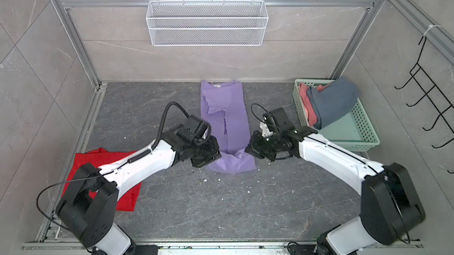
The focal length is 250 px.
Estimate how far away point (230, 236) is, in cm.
79.5
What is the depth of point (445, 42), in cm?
66.7
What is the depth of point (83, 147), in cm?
101.9
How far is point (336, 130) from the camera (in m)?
1.053
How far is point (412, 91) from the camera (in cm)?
80.3
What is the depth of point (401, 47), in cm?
86.2
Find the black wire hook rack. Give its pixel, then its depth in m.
(446, 110), 0.689 m
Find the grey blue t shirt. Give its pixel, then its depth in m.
(334, 102), 1.014 m
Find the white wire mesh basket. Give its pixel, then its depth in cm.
(220, 28), 95.0 cm
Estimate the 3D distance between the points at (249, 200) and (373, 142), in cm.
52.8
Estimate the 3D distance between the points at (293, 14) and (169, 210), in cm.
87.9
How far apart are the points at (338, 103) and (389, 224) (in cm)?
65.5
